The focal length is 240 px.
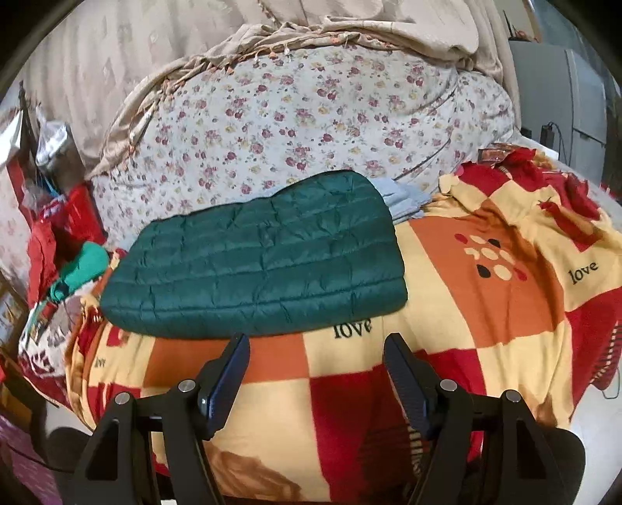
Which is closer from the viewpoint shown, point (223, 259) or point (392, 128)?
point (223, 259)

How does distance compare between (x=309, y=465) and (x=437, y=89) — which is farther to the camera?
(x=437, y=89)

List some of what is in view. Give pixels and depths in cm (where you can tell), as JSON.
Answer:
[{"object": "floral quilt", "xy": [311, 116], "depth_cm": 52.5}, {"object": "light blue cloth", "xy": [404, 202], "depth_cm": 44.8}, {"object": "beige fringed cloth", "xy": [271, 35]}]

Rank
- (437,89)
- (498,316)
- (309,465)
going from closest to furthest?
(309,465) → (498,316) → (437,89)

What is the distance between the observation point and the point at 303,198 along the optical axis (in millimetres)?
364

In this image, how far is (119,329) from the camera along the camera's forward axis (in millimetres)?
365

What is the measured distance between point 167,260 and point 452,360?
1.335ft

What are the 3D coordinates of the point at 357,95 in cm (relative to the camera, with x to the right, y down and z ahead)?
(11.9, -48.2, 49.9)

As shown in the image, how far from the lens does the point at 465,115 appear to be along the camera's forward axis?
0.472 meters

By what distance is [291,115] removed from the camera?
1.713 feet

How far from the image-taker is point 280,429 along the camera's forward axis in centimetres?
21.0

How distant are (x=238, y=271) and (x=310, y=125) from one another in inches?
18.35

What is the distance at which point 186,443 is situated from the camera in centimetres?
4.6

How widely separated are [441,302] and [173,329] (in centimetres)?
34.8

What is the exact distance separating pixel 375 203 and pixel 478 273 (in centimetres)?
18.1

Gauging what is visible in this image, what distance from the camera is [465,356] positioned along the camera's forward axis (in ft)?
0.699

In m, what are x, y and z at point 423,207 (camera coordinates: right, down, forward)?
(0.258, -0.159, 0.501)

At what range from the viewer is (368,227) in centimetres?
28.7
